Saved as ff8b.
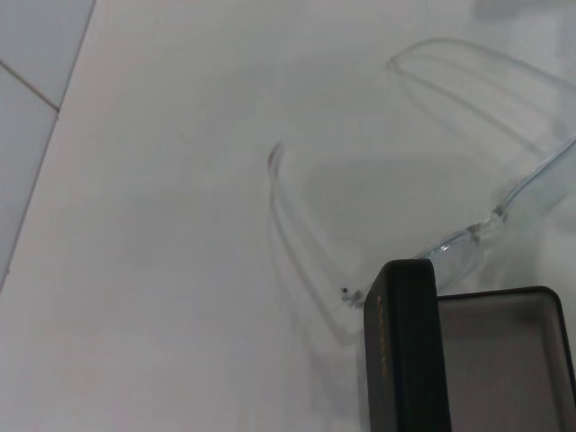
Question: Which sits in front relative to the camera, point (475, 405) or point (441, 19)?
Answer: point (475, 405)

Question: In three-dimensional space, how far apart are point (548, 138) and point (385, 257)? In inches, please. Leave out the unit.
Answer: 4.2

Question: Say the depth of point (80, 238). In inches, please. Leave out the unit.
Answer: 15.8

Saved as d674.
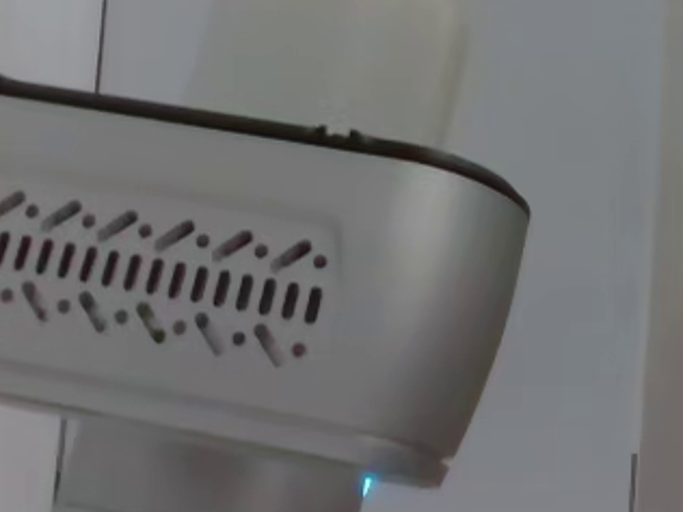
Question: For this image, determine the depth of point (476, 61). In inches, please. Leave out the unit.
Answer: 35.5

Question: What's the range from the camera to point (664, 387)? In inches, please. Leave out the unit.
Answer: 72.8

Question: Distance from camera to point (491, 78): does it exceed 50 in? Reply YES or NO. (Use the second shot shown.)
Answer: NO

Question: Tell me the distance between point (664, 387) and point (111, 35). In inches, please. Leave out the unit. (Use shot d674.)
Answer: 45.2

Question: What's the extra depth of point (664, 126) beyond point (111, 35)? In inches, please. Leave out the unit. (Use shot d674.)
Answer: 35.6

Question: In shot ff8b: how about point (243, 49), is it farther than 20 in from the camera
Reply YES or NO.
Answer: NO

